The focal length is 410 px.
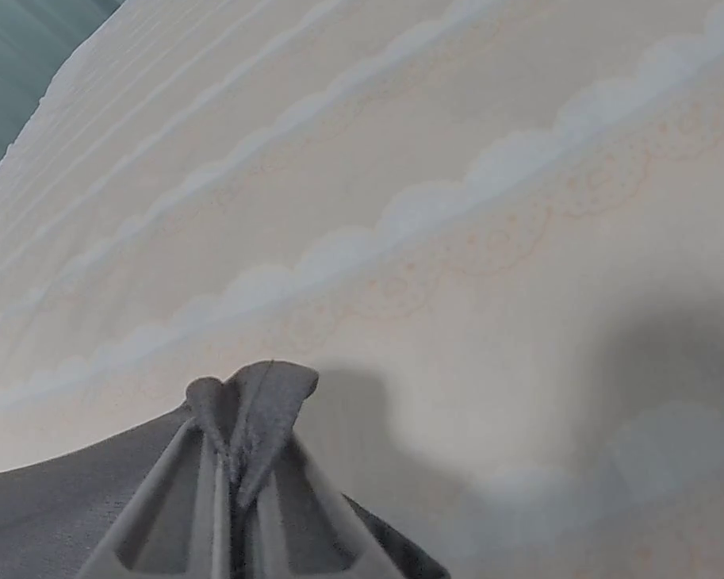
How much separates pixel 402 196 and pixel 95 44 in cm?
97.8

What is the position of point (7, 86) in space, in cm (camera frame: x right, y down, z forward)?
(-138.4, -78.5, 108.5)

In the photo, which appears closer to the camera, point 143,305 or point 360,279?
point 360,279

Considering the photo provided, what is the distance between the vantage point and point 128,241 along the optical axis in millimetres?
189

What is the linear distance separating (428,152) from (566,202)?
4.4 centimetres

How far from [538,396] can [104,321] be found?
0.175 metres

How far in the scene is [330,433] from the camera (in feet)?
0.340

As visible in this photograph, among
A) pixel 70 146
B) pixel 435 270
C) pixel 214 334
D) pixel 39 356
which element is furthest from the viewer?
pixel 70 146

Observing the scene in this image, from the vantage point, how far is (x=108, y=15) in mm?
1034

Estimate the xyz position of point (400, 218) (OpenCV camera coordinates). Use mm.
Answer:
(12, -20, 120)

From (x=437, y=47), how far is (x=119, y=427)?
0.185m

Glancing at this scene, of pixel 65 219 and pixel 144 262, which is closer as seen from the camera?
pixel 144 262

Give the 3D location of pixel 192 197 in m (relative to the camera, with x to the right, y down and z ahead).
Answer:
(-0.078, -0.042, 0.177)

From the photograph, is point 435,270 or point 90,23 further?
point 90,23

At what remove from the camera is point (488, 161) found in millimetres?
114

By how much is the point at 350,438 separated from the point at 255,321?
4.9 cm

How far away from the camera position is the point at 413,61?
0.475 feet

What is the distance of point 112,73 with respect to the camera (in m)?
0.408

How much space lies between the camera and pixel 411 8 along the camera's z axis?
15.9 centimetres

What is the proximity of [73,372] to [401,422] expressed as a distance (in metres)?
0.155

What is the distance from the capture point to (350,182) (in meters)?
0.135

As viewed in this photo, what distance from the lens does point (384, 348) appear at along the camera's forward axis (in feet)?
0.351

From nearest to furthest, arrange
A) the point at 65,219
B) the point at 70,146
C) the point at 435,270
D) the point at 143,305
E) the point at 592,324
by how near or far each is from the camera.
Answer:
the point at 592,324 < the point at 435,270 < the point at 143,305 < the point at 65,219 < the point at 70,146
